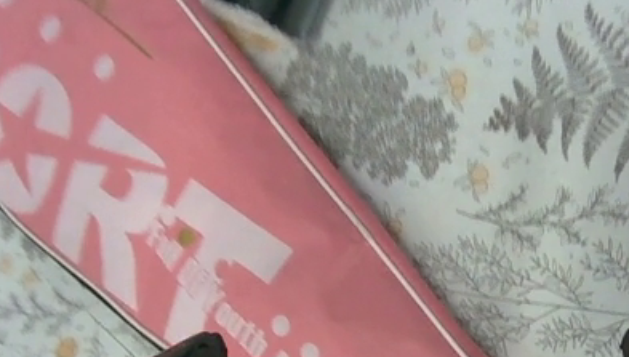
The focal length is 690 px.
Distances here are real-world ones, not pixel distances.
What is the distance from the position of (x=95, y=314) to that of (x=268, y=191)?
0.189 metres

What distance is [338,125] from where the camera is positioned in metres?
0.452

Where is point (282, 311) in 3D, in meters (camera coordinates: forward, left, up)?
(0.399, 0.018, -0.076)

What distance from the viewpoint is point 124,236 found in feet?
1.537

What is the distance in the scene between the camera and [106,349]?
514 millimetres

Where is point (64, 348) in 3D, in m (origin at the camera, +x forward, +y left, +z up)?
(0.534, 0.183, -0.127)

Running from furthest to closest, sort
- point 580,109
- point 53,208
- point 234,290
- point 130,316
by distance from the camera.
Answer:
point 53,208 > point 130,316 > point 234,290 > point 580,109

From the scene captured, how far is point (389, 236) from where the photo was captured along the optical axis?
0.406m

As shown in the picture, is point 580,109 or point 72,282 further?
point 72,282

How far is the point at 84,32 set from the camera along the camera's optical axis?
1.694 ft

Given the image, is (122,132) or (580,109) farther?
(122,132)

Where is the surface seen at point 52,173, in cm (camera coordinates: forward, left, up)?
(50.5, 17.5, 0.1)

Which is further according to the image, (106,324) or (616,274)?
(106,324)

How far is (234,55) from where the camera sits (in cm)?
47.4

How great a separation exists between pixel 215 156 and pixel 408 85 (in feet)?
0.414

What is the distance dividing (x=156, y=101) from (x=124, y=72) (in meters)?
0.036

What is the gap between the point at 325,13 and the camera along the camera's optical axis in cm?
47.1

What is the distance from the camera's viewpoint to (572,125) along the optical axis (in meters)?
0.378

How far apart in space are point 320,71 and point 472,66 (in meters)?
0.103

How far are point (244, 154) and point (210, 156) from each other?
0.022 metres

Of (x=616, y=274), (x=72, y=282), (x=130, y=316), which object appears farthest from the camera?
(x=72, y=282)

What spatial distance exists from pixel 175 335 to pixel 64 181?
0.134 m

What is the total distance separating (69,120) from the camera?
50.4 centimetres
